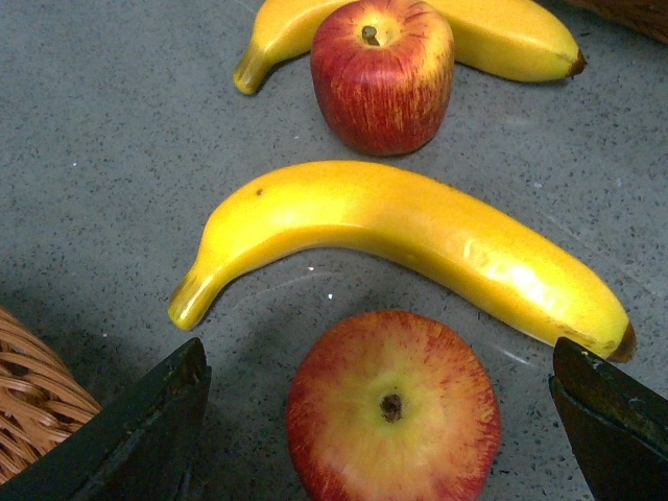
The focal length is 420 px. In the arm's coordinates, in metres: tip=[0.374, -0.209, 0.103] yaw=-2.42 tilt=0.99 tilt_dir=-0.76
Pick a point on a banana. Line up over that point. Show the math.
Banana: pixel (390, 213)
Going straight down, the gripper lands at: (372, 365)
Offset right in the picture ≈ 0.008 m
Offset up in the picture ≈ 0.067 m
Picture right, in the arm's axes = (cos(yaw), sin(yaw)) = (cos(-2.42), sin(-2.42)) = (-0.751, -0.661)
Picture up, in the arm's axes = (-sin(yaw), cos(yaw)) = (0.661, -0.751)
Move = offset right × picture right + offset up × picture up = 0.008 × (-0.751, -0.661) + 0.067 × (0.661, -0.751) = (0.038, -0.056) m
Target = tip + move = (0.374, -0.209) + (0.038, -0.056) = (0.412, -0.265) m
Length of the move = √(0.038² + (-0.056)²) = 0.068 m
Lined up already (within 0.02 m)? 0.068 ≥ 0.02, so no
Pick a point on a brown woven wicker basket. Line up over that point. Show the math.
Brown woven wicker basket: pixel (45, 406)
Going straight down, the gripper lands at: (372, 365)
Offset right in the picture ≈ -0.102 m
Offset up in the picture ≈ -0.013 m
Picture right, in the arm's axes = (cos(yaw), sin(yaw)) = (cos(-2.42), sin(-2.42)) = (-0.751, -0.661)
Picture up, in the arm's axes = (-sin(yaw), cos(yaw)) = (0.661, -0.751)
Move = offset right × picture right + offset up × picture up = -0.102 × (-0.751, -0.661) + (-0.013) × (0.661, -0.751) = (0.068, 0.077) m
Target = tip + move = (0.374, -0.209) + (0.068, 0.077) = (0.442, -0.132) m
Length of the move = √(0.068² + 0.077²) = 0.103 m
Lined up already (within 0.02 m)? 0.103 ≥ 0.02, so no
